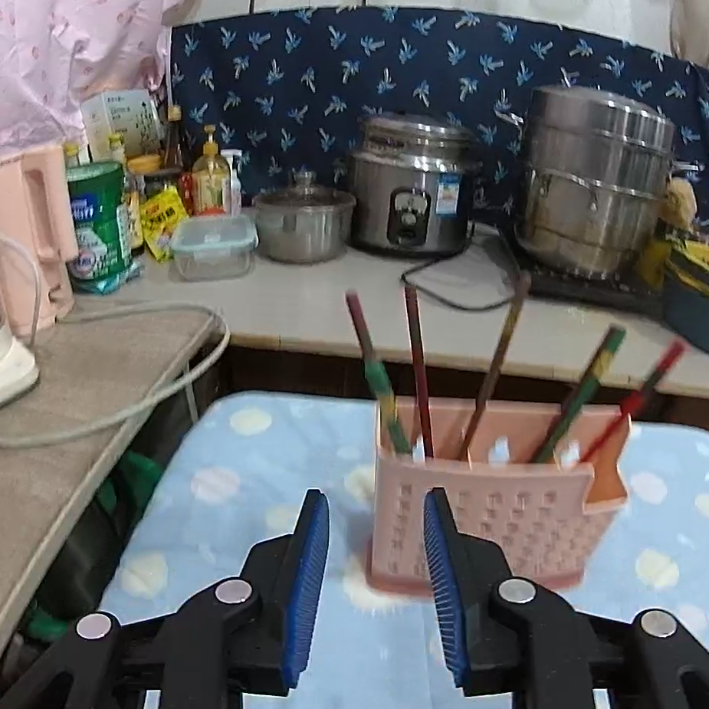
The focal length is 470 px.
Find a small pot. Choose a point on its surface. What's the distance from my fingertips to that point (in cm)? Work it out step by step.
Where the fingertips would meet: at (374, 501), depth ≈ 13.1 cm
Small pot: at (303, 221), depth ≈ 77.2 cm
Forward = object depth - fingertip depth = 77.2 - 13.1 = 64.1 cm
Right of the fingertips ≈ -12.3 cm
Down from the fingertips ≈ -30.3 cm
Distance = sqrt(forward^2 + right^2 + down^2) = sqrt(64.1^2 + (-12.3)^2 + (-30.3)^2) = 72.0 cm
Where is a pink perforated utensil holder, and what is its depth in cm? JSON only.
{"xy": [549, 516], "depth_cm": 29.3}
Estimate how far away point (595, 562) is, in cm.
37.2
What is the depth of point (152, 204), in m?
0.82
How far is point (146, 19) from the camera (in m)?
0.71
